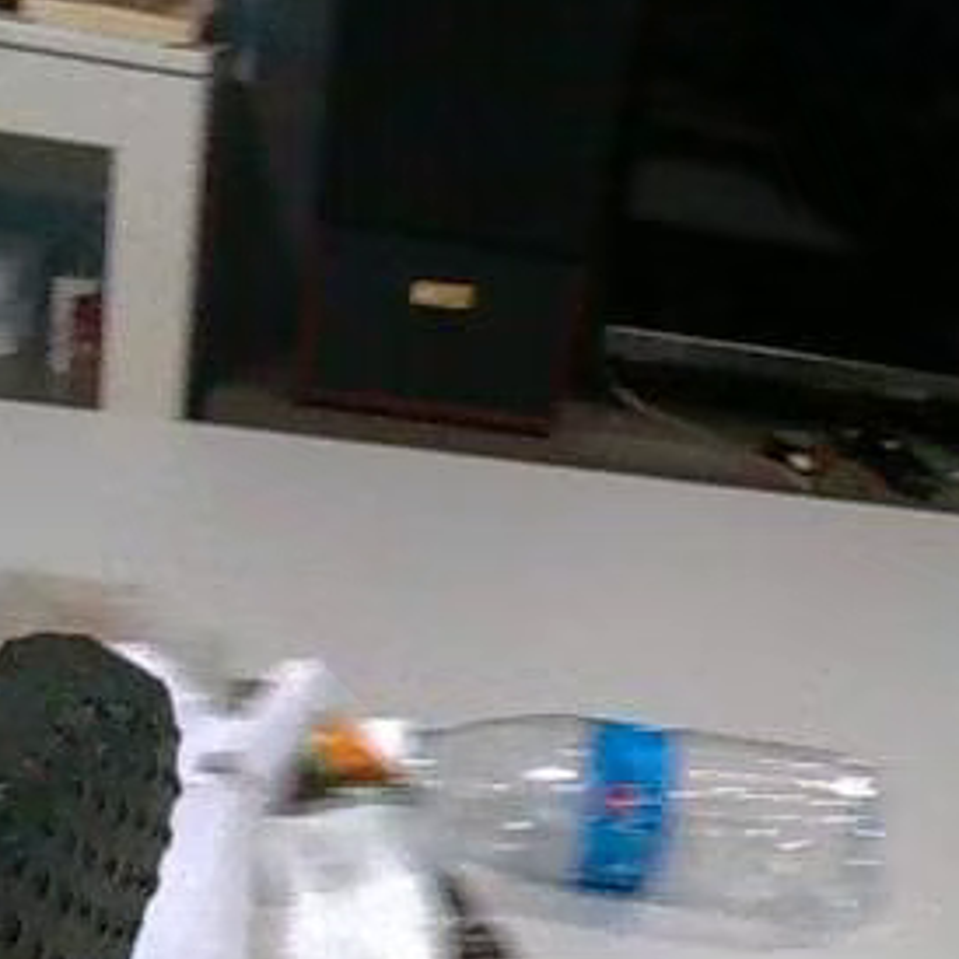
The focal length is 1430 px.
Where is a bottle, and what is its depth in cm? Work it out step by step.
Location: (726, 824)
Edges: (621, 896), (655, 728)
Size in the image = sqrt((655 - 621)**2 + (896 - 728)**2) = 171 px
True size ~ 4.8 cm
Depth = focal length * true size / size in the image = 1430 * 4.8 / 171 = 40.1 cm
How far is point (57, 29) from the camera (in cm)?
103.8
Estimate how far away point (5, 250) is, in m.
1.153
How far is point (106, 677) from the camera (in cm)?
8.9
